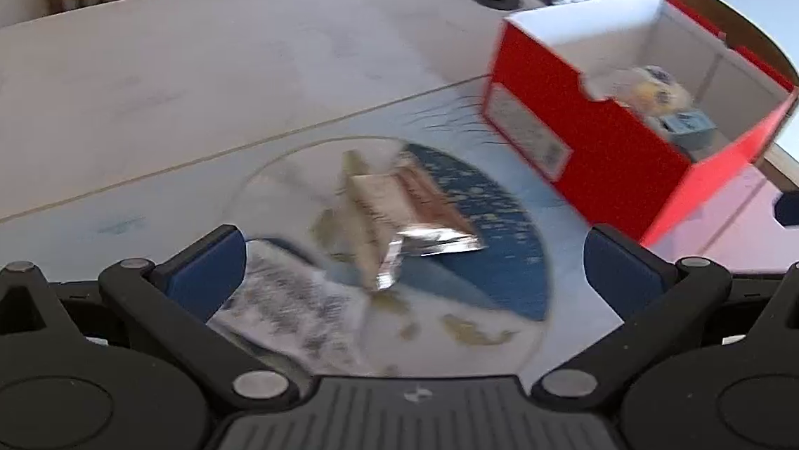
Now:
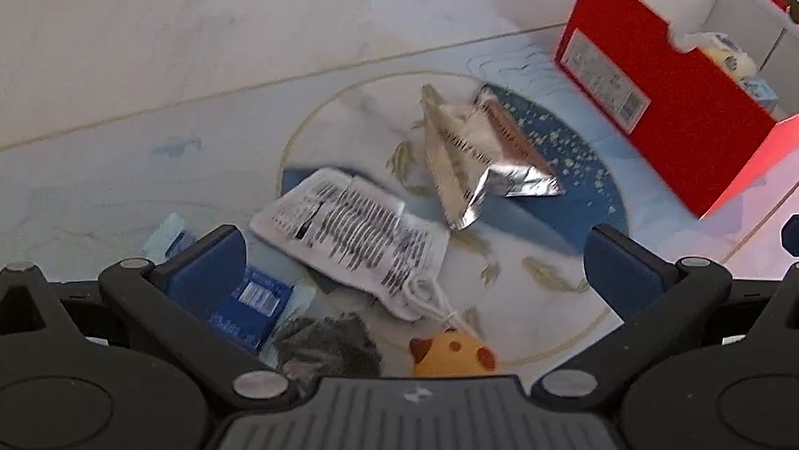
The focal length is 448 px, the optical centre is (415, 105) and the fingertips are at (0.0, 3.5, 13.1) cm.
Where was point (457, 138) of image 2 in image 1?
[370, 207]
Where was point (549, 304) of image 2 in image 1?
[467, 358]
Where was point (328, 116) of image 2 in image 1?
[255, 189]
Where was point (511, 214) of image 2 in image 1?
[431, 273]
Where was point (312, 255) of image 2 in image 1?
[239, 324]
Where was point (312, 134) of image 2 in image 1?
[240, 207]
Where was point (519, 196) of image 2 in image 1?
[438, 255]
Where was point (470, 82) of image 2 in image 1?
[393, 144]
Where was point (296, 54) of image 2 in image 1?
[227, 128]
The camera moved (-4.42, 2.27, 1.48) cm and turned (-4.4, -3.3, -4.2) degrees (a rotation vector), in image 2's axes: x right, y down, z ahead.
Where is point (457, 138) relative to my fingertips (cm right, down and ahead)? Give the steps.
Match in image 1: (370, 207)
Lens distortion: small
Without the rotation = (370, 207) rotated by (4.4, 3.3, 4.2) degrees = (390, 168)
Disparity in x = 390 - 457 = -67 px
Pixels from centre = 390 - 415 = -25 px
Depth = (focal length * move right - pixels from centre * move ahead) / disparity = (448 * (-4.42) - (-25) * 1.48) / (-67) = (-1980.16 - (-37)) / (-67) = -1943.16 / (-67) = 29.0 cm
Right of the camera = (x - centre x) * depth / focal length = (457 - 415) * 29.0 / 448 = 2.7 cm
Down from the camera = (y - centre y) * depth / focal length = (138 - 105) * 29.0 / 448 = 2.1 cm
From the fingertips = (right, down, depth) - fingertips = (2.7, 2.1, 29.0) - (0.0, 3.5, 13.1) = (2.7, -1.4, 15.9) cm
Would closing now pinch that exact spot? no
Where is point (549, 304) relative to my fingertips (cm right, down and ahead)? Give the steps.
Match in image 1: (467, 358)
Lens distortion: too large to triangulate
Estimated depth ≈ 24.5 cm
Right of the camera ≈ 8.2 cm
Down from the camera ≈ 12.1 cm
From the fingertips = (right, down, depth) - fingertips = (8.2, 12.1, 24.5) - (0.0, 3.5, 13.1) = (8.2, 8.6, 11.4) cm
Would closing now pinch that exact spot? no
